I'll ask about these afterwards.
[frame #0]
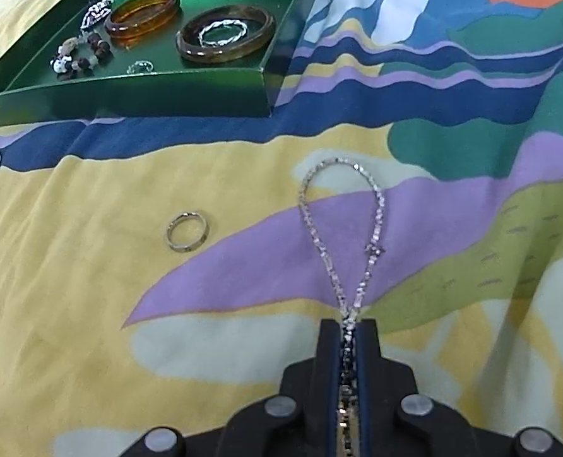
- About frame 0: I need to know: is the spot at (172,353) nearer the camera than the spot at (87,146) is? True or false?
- True.
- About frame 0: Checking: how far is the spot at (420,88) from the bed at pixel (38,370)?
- Measured point to point, the spot at (420,88) and the bed at pixel (38,370) are 24.5 centimeters apart.
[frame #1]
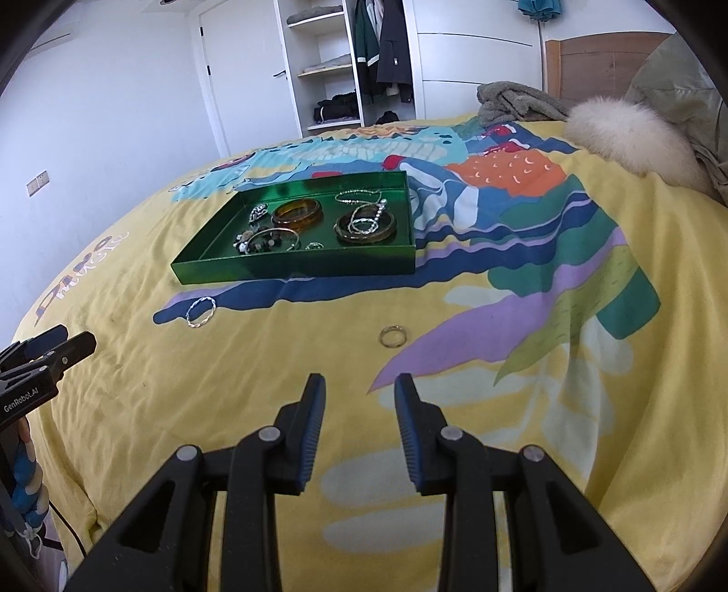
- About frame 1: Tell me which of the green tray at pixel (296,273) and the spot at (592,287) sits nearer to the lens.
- Measured from the camera, the closer of the green tray at pixel (296,273) and the spot at (592,287) is the spot at (592,287).
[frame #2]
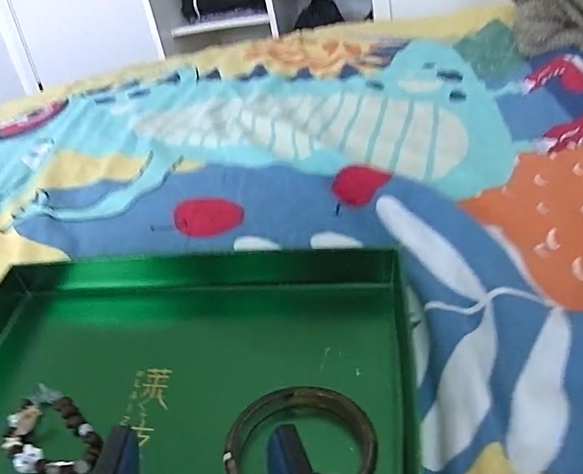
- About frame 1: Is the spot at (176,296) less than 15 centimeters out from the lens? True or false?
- False.
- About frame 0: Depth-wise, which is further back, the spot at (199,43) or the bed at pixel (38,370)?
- Out of the spot at (199,43) and the bed at pixel (38,370), the one further from the camera is the spot at (199,43).
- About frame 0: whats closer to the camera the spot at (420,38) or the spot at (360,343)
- Comparing the spot at (420,38) with the spot at (360,343), the nearer to the camera is the spot at (360,343).
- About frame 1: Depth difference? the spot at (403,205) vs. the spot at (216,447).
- How much farther the spot at (403,205) is than the spot at (216,447) from the camera: 21.3 centimeters.
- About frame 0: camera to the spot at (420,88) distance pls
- Measured from the camera, the spot at (420,88) is 19.5 centimeters away.
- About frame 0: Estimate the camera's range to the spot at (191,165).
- The distance between the lens and the spot at (191,165) is 20.1 centimeters.
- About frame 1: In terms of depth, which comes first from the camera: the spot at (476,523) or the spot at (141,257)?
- In the comparison between the spot at (476,523) and the spot at (141,257), the closer to the camera is the spot at (476,523).
